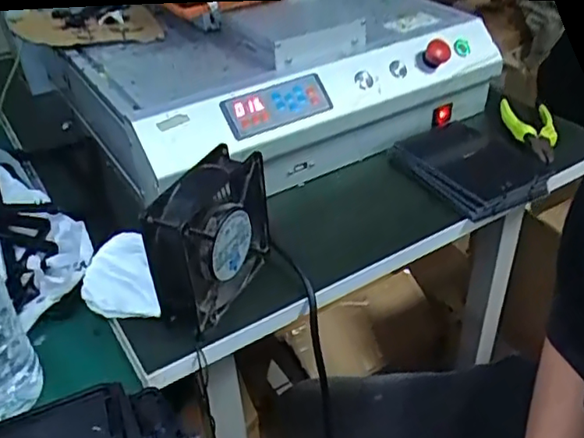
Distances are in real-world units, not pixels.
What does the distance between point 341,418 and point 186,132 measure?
358 millimetres

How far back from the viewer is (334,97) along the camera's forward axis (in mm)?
599

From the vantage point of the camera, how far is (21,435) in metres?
0.361

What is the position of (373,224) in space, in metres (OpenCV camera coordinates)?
(0.102, 0.007, 0.738)

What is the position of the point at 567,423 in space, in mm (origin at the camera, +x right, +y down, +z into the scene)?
(166, 123, 352)

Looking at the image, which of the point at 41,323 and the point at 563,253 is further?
the point at 41,323

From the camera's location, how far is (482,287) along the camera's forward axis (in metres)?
0.831

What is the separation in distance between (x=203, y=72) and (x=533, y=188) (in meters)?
0.359

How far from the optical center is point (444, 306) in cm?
109.9

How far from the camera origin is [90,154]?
736 mm

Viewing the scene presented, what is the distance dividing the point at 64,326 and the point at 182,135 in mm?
208

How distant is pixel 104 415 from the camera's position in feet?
1.214

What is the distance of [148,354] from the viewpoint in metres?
0.471

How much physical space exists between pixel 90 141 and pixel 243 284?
31.3 cm

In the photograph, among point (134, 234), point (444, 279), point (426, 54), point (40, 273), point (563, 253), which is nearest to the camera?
point (563, 253)

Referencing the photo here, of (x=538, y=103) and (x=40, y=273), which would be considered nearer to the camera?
(x=40, y=273)

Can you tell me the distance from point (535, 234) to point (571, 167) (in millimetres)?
347

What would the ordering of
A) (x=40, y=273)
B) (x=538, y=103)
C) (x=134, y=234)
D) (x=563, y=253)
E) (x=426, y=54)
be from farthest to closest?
(x=538, y=103) > (x=426, y=54) > (x=134, y=234) > (x=40, y=273) > (x=563, y=253)

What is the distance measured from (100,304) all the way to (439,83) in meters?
0.440

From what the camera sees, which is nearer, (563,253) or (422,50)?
(563,253)

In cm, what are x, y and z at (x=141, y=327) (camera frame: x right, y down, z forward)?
(-12.7, 9.2, 49.6)

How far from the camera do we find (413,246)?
0.562 m

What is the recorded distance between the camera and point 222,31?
2.102 feet
